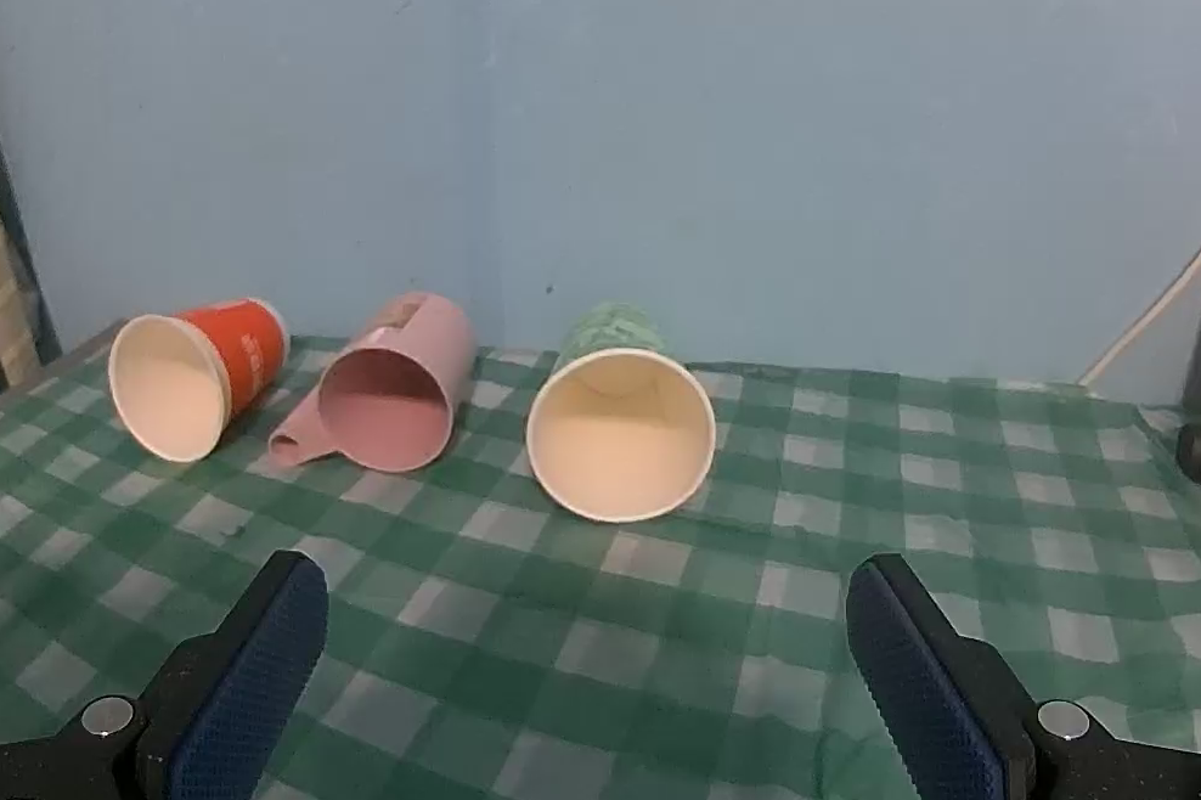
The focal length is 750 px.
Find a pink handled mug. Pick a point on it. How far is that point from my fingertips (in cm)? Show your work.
Where the fingertips would meet: at (596, 576), depth ~ 12.9 cm
Pink handled mug: at (385, 404), depth ~ 41.5 cm
Ahead = object depth - fingertip depth = 41.5 - 12.9 = 28.6 cm
Right of the fingertips ~ -11.7 cm
Down from the fingertips ~ -1.7 cm
Total distance = sqrt(ahead**2 + right**2 + down**2) = sqrt(28.6**2 + (-11.7)**2 + (-1.7)**2) = 30.9 cm
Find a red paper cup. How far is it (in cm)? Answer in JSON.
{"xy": [182, 376], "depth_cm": 41.7}
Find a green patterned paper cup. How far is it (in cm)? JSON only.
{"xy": [621, 426], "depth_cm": 38.8}
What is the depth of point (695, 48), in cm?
41.4
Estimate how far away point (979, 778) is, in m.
0.064
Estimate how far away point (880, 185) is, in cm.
42.6
